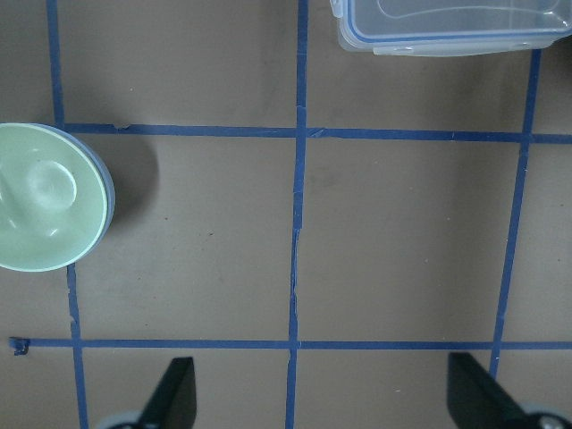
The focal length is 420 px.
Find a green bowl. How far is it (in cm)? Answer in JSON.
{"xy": [46, 202], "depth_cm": 42.8}
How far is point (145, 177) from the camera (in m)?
0.44
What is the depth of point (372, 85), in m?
0.42
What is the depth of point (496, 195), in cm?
44.9
